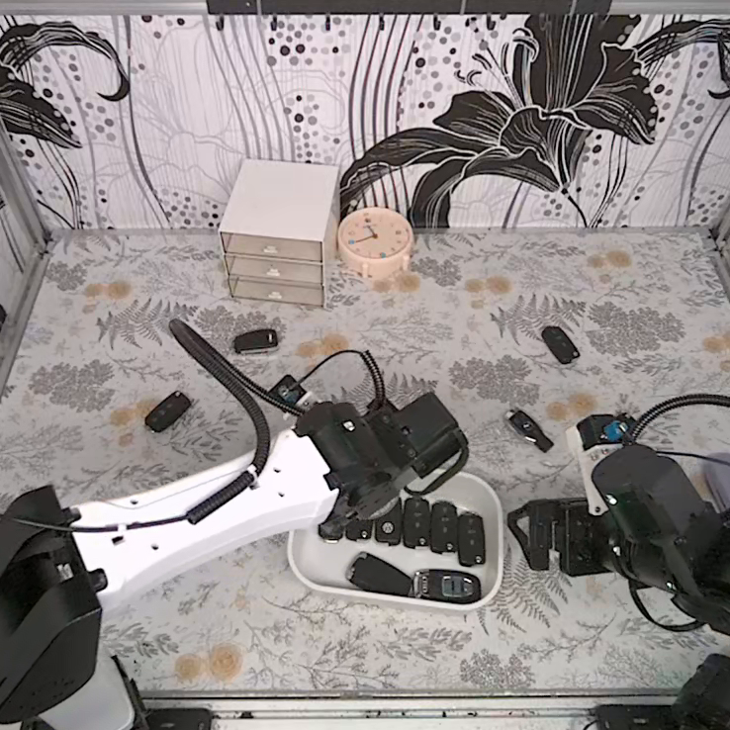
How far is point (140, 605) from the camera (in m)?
0.85
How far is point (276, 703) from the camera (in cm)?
79.1
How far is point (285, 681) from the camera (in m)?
0.80
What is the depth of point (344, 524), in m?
0.71
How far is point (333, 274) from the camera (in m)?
1.18
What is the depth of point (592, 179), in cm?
120.6
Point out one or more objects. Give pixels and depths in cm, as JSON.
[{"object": "silver edged smart key", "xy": [440, 584], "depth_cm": 84.5}, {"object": "black key", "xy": [373, 575], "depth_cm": 86.0}, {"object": "white mini drawer cabinet", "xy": [277, 225], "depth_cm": 105.0}, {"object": "pink round alarm clock", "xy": [371, 243], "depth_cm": 118.6}]
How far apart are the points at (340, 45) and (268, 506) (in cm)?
71.7
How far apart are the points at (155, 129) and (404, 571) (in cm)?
73.5
